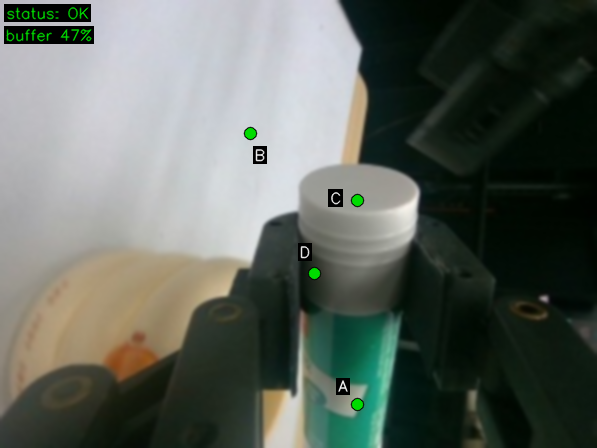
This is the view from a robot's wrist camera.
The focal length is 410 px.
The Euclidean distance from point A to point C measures 56mm.
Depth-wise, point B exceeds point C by 250mm.
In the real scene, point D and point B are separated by 262mm, point to point.
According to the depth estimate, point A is 107mm from the camera.
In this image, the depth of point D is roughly 92mm.
